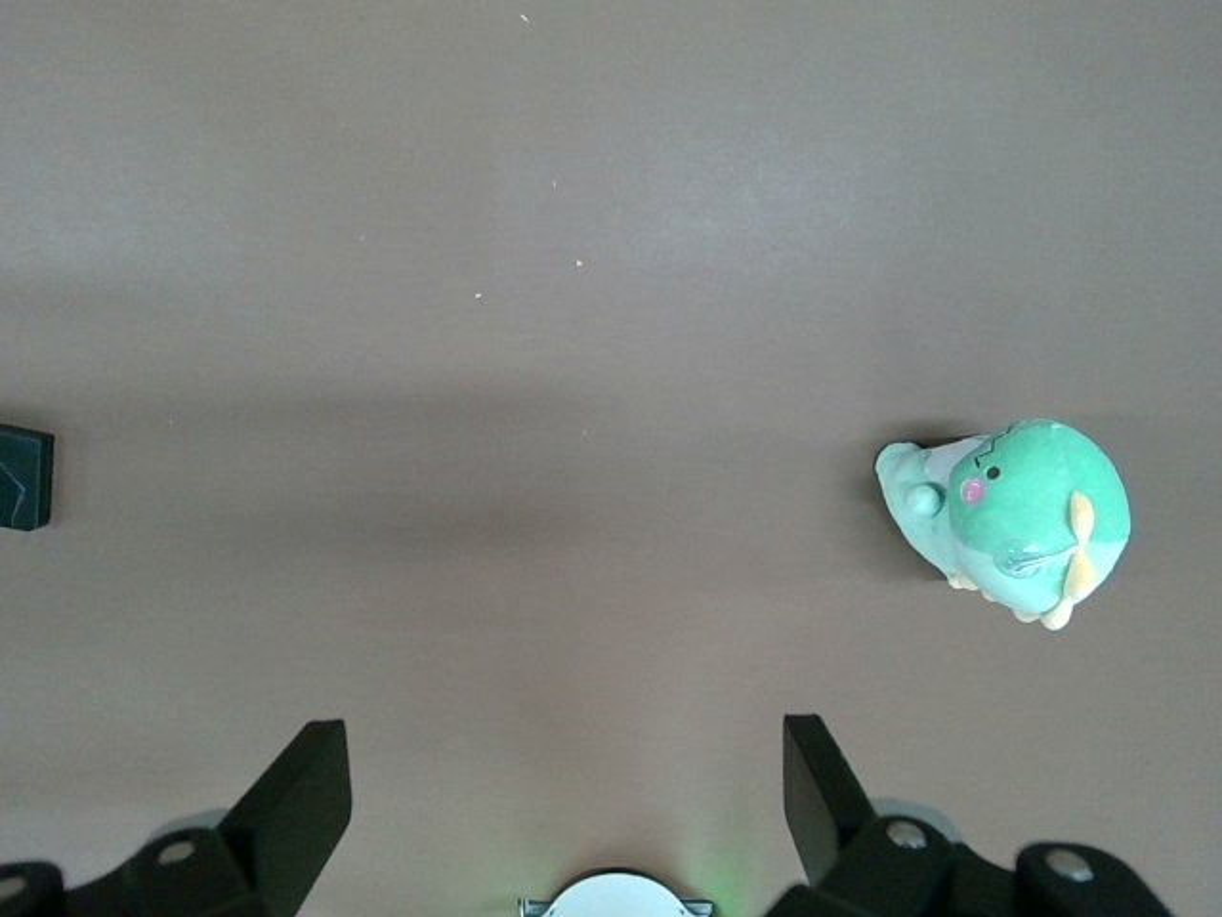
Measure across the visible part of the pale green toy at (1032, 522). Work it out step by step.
Real size ≈ 13.8 cm
Edge pixels: (953, 443), (1097, 588)
Apparent size = sqrt((1097 - 953)^2 + (588 - 443)^2) = 204 px
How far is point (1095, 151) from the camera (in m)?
0.553
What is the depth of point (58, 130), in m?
0.549
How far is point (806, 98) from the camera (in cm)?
54.5
